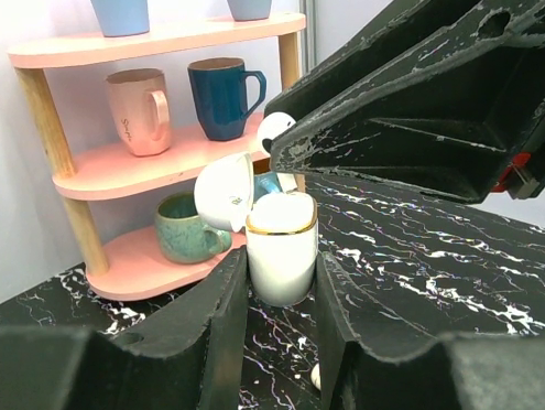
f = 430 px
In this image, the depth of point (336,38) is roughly 94.3 cm.
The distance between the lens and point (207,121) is 65.1 cm.
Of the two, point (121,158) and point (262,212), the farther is point (121,158).
